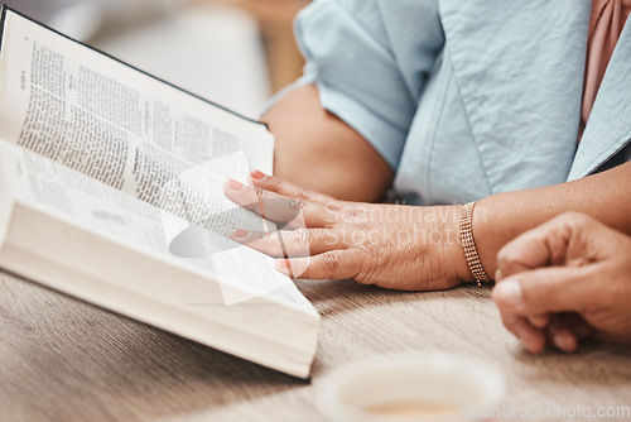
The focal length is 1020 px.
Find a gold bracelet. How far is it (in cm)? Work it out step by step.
Location: (471, 244)
Edge pixels: (463, 206), (480, 284)
Size in pixels = √((480 − 463)² + (284 − 206)²) = 80 px
Actual size ≈ 5.8 cm
Depth = focal length × actual size / size in pixels = 1020 × 5.8 / 80 = 74.0 cm
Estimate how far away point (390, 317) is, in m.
0.709
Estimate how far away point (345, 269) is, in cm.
74.3
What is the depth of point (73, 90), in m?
0.749
